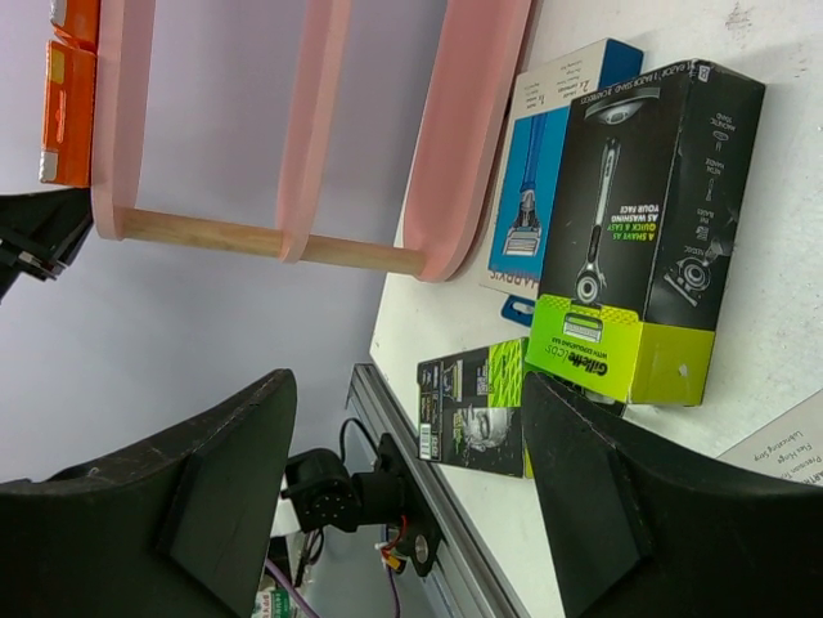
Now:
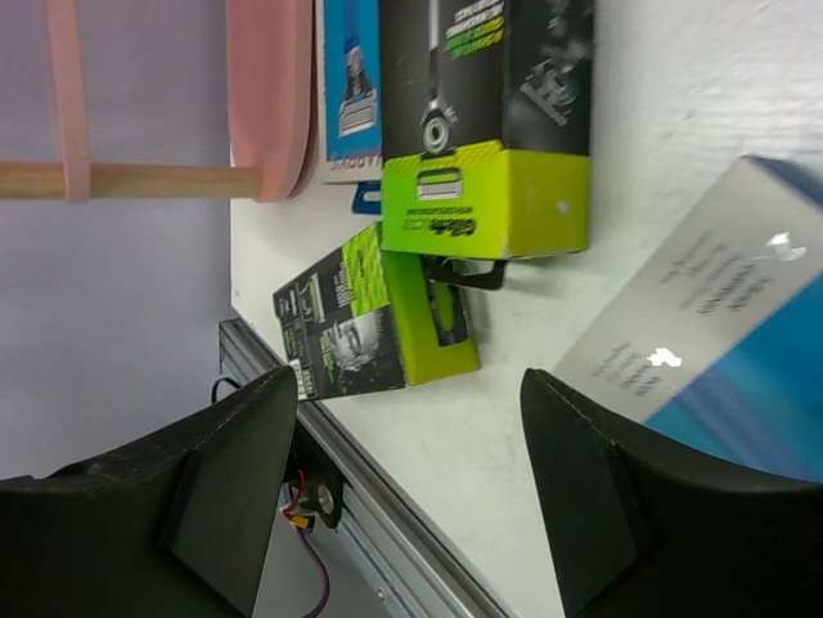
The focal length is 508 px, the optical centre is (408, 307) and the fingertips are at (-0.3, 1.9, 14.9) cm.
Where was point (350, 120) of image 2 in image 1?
[515, 244]
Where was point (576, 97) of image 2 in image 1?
[708, 286]
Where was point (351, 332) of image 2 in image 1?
[483, 418]
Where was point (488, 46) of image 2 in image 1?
[642, 241]
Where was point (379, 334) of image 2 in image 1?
[508, 428]
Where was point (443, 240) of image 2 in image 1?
[578, 371]
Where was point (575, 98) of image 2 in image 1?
[707, 286]
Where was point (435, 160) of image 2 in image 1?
[583, 307]
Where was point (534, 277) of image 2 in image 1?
[650, 414]
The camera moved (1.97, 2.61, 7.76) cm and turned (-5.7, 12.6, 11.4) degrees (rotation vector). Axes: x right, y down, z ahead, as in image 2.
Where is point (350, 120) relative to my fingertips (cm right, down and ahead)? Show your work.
Match in image 1: (515, 244)
Lens distortion: small
With the camera's turn undone = (515, 244) rotated by (5.7, -12.6, -11.4) degrees = (384, 185)
Shift in y = 185 - 120 = 65 px
Pixels from centre = 185 - 307 = -122 px
Depth = (focal length · move down - pixels from centre · move ahead) / shift = (508 · 2.61 - (-122) · 7.76) / 65 = (1325.88 - (-946.72)) / 65 = 2272.6 / 65 = 35.0 cm
Right of the camera = (x - centre x) · depth / focal length = (350 - 408) · 35.0 / 508 = -4.0 cm
Down from the camera = (y - centre y) · depth / focal length = (120 - 307) · 35.0 / 508 = -12.9 cm
From the fingertips = (right, down, depth) - fingertips = (-4.0, -12.9, 35.0) - (-0.3, 1.9, 14.9) = (-3.7, -14.8, 20.1) cm
Between the fingers? no
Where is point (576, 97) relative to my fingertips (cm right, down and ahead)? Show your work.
Match in image 1: (708, 286)
Lens distortion: small
With the camera's turn undone = (708, 286) rotated by (5.7, -12.6, -11.4) degrees = (563, 196)
Shift in y = 196 - 97 = 99 px
Pixels from centre = 196 - 307 = -111 px
Depth = (focal length · move down - pixels from centre · move ahead) / shift = (508 · 2.61 - (-111) · 7.76) / 99 = (1325.88 - (-861.36)) / 99 = 2187.24 / 99 = 22.1 cm
Right of the camera = (x - centre x) · depth / focal length = (576 - 408) · 22.1 / 508 = 7.3 cm
Down from the camera = (y - centre y) · depth / focal length = (97 - 307) · 22.1 / 508 = -9.1 cm
From the fingertips = (right, down, depth) - fingertips = (7.3, -9.1, 22.1) - (-0.3, 1.9, 14.9) = (7.6, -11.0, 7.2) cm
Between the fingers? no
